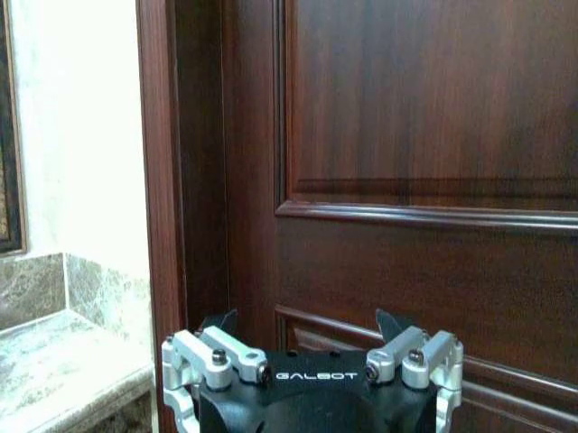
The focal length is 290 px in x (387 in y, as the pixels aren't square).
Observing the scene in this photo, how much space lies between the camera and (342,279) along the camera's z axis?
1.425 feet

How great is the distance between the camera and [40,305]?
0.666 meters

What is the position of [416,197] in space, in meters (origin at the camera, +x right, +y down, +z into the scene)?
(0.164, -0.021, 0.373)

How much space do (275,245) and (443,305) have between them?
26.0cm

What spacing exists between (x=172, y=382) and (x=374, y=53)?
377mm

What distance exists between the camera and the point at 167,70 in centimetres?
45.2

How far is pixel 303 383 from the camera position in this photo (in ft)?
0.386

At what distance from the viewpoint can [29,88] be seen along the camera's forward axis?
0.655 metres

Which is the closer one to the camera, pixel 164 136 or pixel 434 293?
pixel 434 293

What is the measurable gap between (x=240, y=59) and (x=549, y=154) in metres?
0.440

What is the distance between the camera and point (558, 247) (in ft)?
0.984

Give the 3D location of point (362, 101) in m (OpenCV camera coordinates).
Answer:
(0.102, -0.122, 0.403)

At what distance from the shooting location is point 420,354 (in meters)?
0.122

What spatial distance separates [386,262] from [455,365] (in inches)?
10.14

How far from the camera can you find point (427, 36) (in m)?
0.354

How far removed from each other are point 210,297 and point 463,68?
457 millimetres

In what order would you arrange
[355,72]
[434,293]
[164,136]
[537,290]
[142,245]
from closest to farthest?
1. [537,290]
2. [434,293]
3. [355,72]
4. [164,136]
5. [142,245]

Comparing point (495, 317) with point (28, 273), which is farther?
point (28, 273)

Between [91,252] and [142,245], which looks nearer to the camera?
[142,245]

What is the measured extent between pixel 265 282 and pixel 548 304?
1.242ft

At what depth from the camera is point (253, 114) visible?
0.502m

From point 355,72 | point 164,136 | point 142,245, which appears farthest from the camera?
point 142,245

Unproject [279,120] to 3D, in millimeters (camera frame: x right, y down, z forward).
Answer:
(-15, -120, 476)
